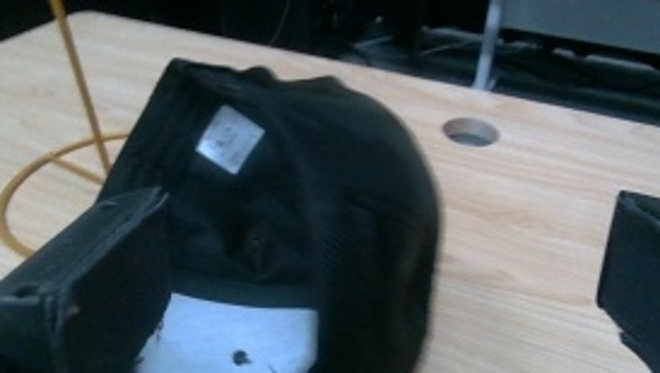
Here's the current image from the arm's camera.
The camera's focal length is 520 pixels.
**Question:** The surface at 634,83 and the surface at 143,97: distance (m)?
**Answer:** 1.89 metres.

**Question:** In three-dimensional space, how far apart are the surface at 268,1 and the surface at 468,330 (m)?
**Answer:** 1.49 metres.

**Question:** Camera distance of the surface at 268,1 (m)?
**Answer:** 1.61 metres.

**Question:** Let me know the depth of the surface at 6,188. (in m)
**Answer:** 0.39 metres.

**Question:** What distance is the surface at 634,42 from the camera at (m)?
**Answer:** 1.52 metres.

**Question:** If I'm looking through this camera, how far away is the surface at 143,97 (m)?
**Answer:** 0.51 metres.

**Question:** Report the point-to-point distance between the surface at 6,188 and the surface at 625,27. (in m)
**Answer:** 1.63 metres.

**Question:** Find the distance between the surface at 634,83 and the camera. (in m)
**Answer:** 1.87 metres.

